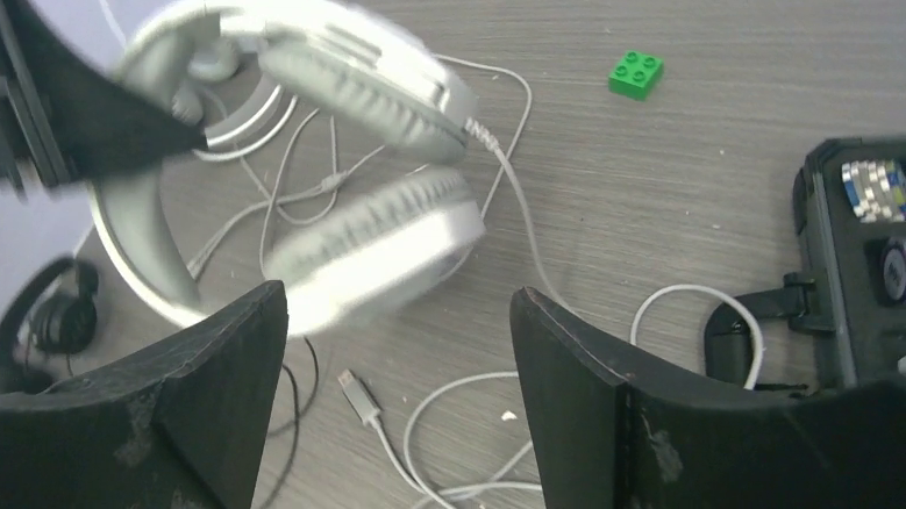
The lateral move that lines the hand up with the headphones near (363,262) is 16 millimeters to the left.
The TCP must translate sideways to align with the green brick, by 197 millimeters to the right.
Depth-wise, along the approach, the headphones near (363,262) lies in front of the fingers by 53 millimeters.
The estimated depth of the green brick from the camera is 420 millimeters.
